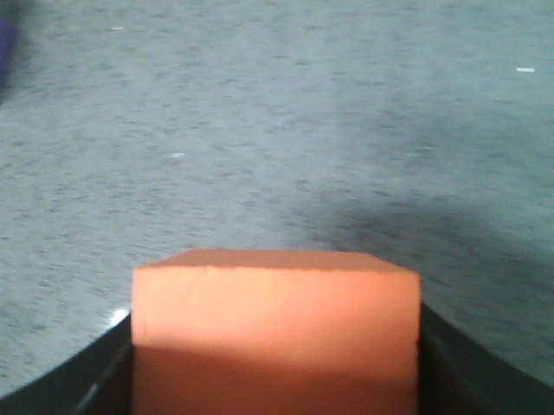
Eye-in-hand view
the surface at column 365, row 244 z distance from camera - 9.1 inches
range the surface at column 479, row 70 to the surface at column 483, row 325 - 5.4 inches
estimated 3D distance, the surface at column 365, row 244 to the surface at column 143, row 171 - 5.4 inches
